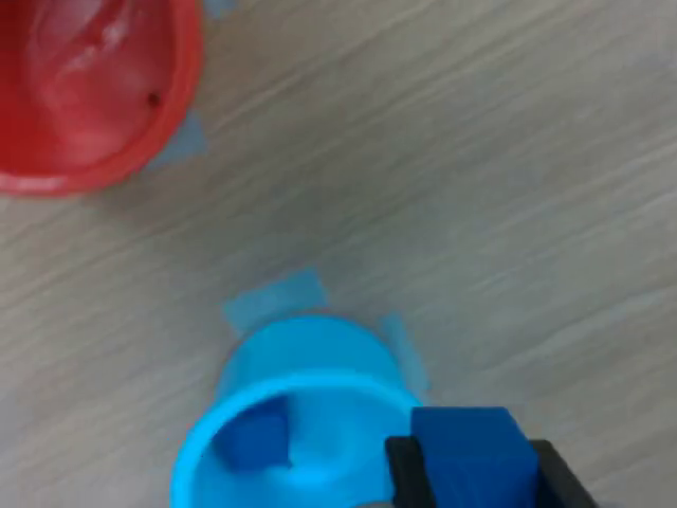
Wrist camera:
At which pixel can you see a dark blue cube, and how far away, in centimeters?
(470, 458), 14 cm
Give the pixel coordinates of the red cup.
(89, 91)
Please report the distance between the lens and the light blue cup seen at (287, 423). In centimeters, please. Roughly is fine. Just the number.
28
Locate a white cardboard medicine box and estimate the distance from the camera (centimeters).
not in frame
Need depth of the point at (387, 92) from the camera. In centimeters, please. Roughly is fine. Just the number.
26
